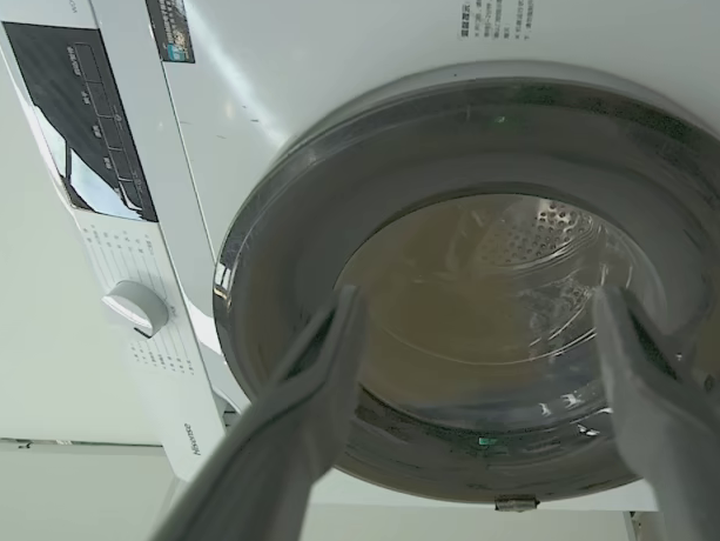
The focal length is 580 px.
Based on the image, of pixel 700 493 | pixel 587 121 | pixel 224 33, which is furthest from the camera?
pixel 224 33

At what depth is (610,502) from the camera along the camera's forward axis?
0.671 m

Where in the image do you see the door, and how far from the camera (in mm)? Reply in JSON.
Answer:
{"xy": [500, 137], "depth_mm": 368}

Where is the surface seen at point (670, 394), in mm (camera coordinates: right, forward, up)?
(43, 75, -17)

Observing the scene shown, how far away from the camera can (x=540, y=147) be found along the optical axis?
14.53 inches

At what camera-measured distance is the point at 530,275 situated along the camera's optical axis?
1.778ft

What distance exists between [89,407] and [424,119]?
1659 millimetres

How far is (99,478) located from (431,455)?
4.718ft

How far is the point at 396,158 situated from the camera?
0.390 meters

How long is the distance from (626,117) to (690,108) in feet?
0.264

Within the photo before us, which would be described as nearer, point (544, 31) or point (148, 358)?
point (544, 31)

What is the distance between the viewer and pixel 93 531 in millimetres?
1610

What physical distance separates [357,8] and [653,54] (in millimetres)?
200

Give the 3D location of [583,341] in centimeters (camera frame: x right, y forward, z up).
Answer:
(23.3, 58.3, -7.4)

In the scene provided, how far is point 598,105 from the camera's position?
0.340 m

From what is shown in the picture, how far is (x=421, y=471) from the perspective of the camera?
63.4 cm

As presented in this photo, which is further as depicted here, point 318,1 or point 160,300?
point 160,300

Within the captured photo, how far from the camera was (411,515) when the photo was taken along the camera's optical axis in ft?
4.777
